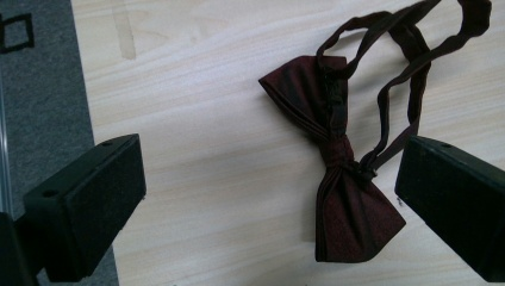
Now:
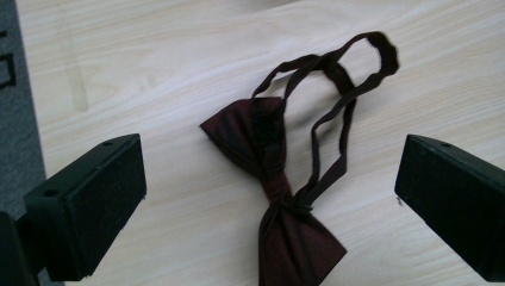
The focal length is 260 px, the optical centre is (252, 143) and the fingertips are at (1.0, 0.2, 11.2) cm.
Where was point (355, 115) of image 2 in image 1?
[427, 81]
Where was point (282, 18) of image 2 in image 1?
out of view
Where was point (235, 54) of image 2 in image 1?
[295, 8]
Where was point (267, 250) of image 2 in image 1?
[327, 215]
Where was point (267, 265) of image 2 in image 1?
[328, 228]
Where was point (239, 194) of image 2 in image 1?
[297, 156]
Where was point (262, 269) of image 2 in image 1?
[321, 233]
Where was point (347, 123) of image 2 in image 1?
[419, 88]
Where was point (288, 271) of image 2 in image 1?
[348, 237]
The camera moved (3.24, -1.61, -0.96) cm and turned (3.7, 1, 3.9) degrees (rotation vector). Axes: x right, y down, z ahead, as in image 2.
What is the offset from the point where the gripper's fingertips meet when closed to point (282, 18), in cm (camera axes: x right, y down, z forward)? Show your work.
Same point in image 1: out of view, so can't triangulate
Depth by eye: about 19.5 cm
Right of the camera = (x - centre x) * depth / focal length = (282 - 252) * 19.5 / 260 = 2.2 cm
Down from the camera = (y - centre y) * depth / focal length = (18 - 143) * 19.5 / 260 = -9.4 cm
Offset = (right, down, depth) - fingertips = (2.2, -9.4, 19.5) - (1.0, 0.2, 11.2) = (1.2, -9.6, 8.3) cm
Is that point where the fingertips would close? no
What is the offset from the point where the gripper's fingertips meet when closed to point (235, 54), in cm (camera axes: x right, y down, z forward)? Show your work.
Same point in image 1: (295, 8)
Lens distortion: small
With the camera's turn undone = (295, 8) rotated by (-3.7, -1, -3.9) degrees = (281, 27)
Disparity in x = 281 - 235 = 46 px
Pixels from centre = 281 - 252 = 29 px
Depth = (focal length * move right - pixels from centre * move ahead) / disparity = (260 * 3.24 - 29 * (-0.96)) / 46 = (842.4 - (-27.84)) / 46 = 870.24 / 46 = 18.9 cm
Right of the camera = (x - centre x) * depth / focal length = (235 - 252) * 18.9 / 260 = -1.2 cm
Down from the camera = (y - centre y) * depth / focal length = (54 - 143) * 18.9 / 260 = -6.5 cm
Offset = (right, down, depth) - fingertips = (-1.2, -6.5, 18.9) - (1.0, 0.2, 11.2) = (-2.2, -6.7, 7.7) cm
Is that point where the fingertips would close? no
